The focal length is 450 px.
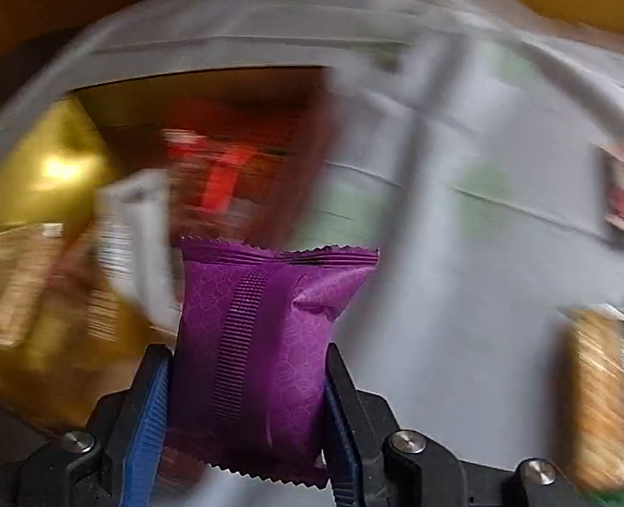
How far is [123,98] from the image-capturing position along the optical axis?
365 millimetres

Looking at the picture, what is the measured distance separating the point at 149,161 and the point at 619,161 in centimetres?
36.6

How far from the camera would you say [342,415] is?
3.47 inches

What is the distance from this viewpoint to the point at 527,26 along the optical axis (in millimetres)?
652

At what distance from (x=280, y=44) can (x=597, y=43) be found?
62.4cm

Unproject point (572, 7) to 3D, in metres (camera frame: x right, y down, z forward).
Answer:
(0.532, -0.461, 0.682)

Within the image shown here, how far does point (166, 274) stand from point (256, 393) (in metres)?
0.153

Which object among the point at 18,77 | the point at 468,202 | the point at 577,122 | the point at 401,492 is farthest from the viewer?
the point at 18,77

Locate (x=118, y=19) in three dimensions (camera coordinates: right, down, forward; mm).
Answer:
(-294, -370, 596)

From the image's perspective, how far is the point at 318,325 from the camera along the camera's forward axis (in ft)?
0.327

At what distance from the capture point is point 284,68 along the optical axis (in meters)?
0.300

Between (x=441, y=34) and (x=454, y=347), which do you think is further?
(x=441, y=34)

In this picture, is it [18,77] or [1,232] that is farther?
[18,77]

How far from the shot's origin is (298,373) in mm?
95

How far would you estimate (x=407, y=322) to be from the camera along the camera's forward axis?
0.228 metres

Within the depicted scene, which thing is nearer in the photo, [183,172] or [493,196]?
[493,196]

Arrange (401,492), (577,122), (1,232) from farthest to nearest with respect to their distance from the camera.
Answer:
(1,232) > (577,122) > (401,492)

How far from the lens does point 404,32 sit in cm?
39.0

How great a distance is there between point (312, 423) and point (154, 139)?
33.3 centimetres

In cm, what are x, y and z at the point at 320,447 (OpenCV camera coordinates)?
(0.3, 4.3, 9.6)

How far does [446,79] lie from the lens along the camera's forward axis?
0.321m

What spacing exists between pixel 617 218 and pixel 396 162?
15.5 centimetres

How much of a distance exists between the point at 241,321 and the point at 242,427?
0.078ft
